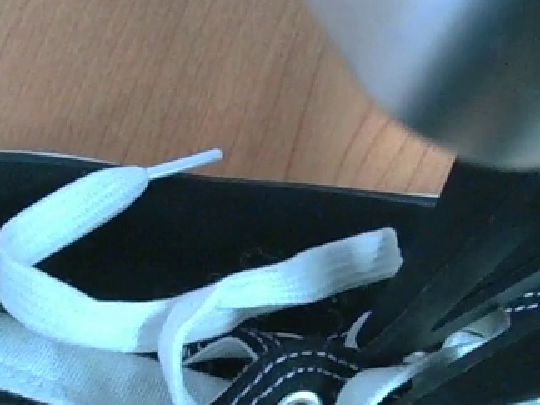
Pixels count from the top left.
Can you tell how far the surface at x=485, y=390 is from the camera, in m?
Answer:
0.098
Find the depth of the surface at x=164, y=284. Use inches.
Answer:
5.8
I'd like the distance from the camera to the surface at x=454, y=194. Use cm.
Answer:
10.0
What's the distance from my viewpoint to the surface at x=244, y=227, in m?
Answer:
0.156
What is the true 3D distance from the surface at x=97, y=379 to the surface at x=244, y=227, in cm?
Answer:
5.1
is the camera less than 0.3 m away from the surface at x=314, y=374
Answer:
Yep.
